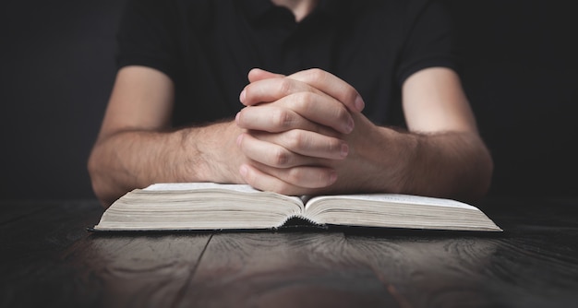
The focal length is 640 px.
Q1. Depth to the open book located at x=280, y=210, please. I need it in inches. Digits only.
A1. 18

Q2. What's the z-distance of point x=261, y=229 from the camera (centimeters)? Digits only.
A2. 47

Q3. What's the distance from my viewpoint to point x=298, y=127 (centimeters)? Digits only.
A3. 50

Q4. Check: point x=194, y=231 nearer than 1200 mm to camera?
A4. yes

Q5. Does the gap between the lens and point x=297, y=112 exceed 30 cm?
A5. yes

